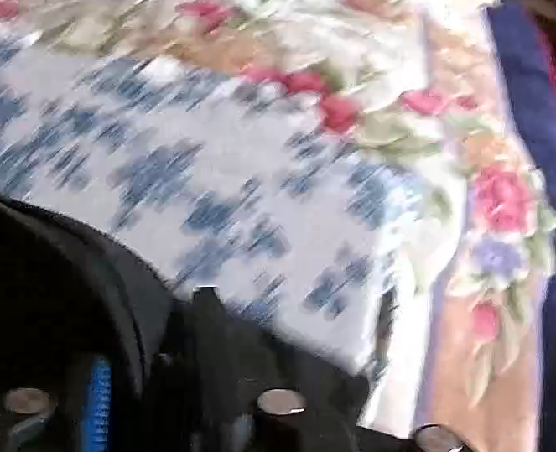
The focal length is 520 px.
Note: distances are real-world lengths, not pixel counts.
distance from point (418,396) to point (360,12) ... 72 cm
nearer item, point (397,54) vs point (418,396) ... point (418,396)
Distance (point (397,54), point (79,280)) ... 88 cm
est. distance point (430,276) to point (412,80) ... 39 cm
